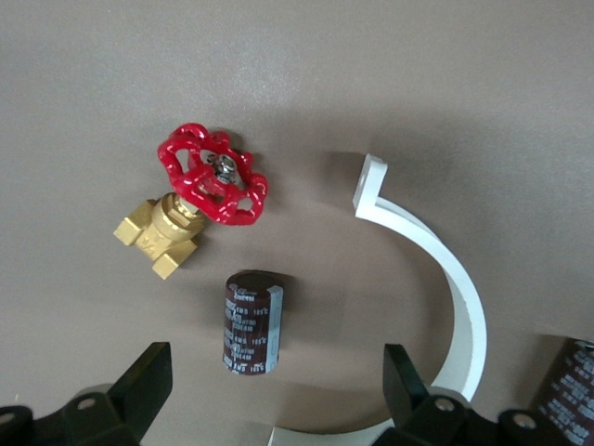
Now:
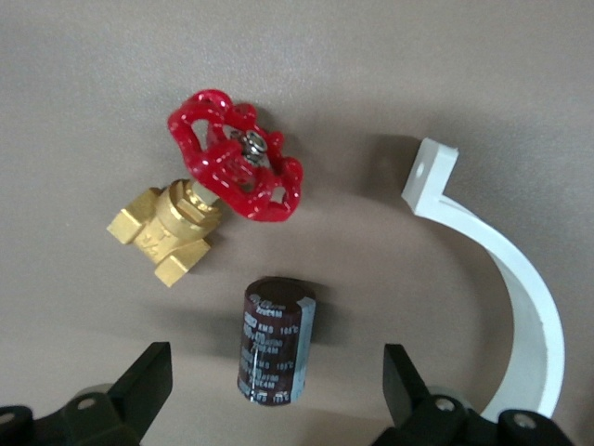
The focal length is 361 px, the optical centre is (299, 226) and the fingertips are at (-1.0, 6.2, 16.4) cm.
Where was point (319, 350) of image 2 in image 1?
[290, 328]
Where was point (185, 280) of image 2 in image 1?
[177, 273]
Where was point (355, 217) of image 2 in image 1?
[315, 219]
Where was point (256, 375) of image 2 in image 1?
[236, 350]
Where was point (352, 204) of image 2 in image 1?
[312, 209]
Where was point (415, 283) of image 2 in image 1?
[368, 273]
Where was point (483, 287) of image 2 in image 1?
[425, 275]
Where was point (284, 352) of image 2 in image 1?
[257, 330]
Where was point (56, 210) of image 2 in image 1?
[71, 219]
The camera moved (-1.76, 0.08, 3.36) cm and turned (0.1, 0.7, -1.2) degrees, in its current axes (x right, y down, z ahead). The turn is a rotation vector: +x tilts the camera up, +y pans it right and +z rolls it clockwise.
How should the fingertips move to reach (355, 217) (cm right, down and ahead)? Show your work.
In image 1: (315, 219)
Lens distortion: small
With the camera's turn undone = (315, 219) rotated by (-0.1, -0.7, 1.2) degrees = (311, 220)
Parallax in x = 311 - 355 = -44 px
Pixels from centre = 311 - 299 = 12 px
Depth = (focal length * move right - pixels from centre * move ahead) / parallax = (361 * (-1.76) - 12 * 3.36) / (-44) = (-635.36 - 40.32) / (-44) = -675.68 / (-44) = 15.4 cm
Right of the camera = (x - centre x) * depth / focal length = (355 - 299) * 15.4 / 361 = 2.4 cm
Down from the camera = (y - centre y) * depth / focal length = (217 - 226) * 15.4 / 361 = -0.4 cm
Offset = (right, down, depth) - fingertips = (2.4, -0.4, 15.4) - (-1.0, 6.2, 16.4) = (3.4, -6.6, -1.0) cm
Is that point where the fingertips would close? no
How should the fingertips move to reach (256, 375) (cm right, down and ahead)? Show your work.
In image 1: (236, 350)
Lens distortion: small
With the camera's turn undone = (236, 350) rotated by (-0.1, -0.7, 1.2) degrees = (229, 350)
Parallax in x = 229 - 256 = -27 px
Pixels from centre = 229 - 299 = -70 px
Depth = (focal length * move right - pixels from centre * move ahead) / parallax = (361 * (-1.76) - (-70) * 3.36) / (-27) = (-635.36 - (-235.2)) / (-27) = -400.16 / (-27) = 14.8 cm
Right of the camera = (x - centre x) * depth / focal length = (256 - 299) * 14.8 / 361 = -1.8 cm
Down from the camera = (y - centre y) * depth / focal length = (375 - 226) * 14.8 / 361 = 6.1 cm
Offset = (right, down, depth) - fingertips = (-1.8, 6.1, 14.8) - (-1.0, 6.2, 16.4) = (-0.8, -0.1, -1.6) cm
Is that point where the fingertips would close? yes
